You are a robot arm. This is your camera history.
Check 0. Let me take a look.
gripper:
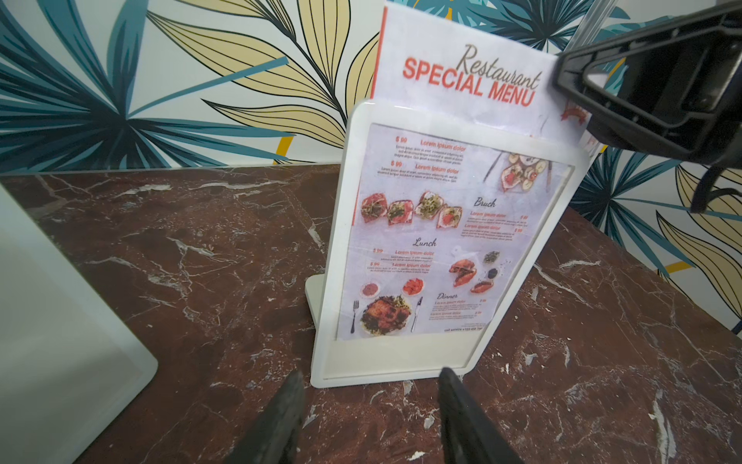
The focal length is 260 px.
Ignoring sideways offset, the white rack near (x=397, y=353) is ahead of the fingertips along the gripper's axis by 9.8cm.
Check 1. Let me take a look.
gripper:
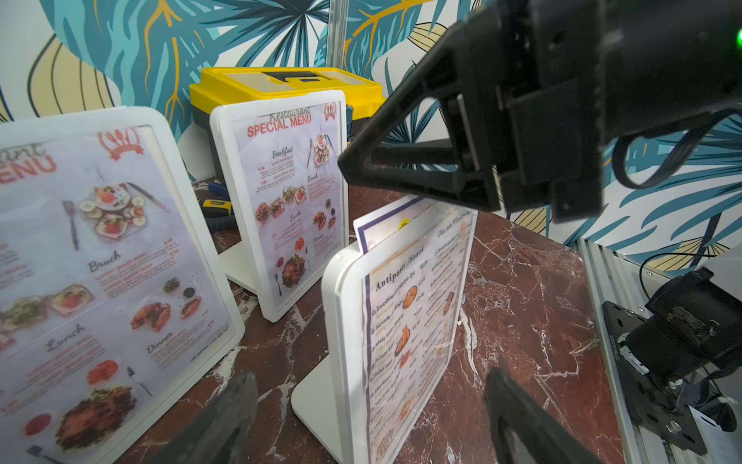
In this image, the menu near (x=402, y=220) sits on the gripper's right.
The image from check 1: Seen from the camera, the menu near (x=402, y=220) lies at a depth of 12.7cm.
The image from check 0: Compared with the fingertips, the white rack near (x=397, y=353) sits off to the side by 2.4cm right.
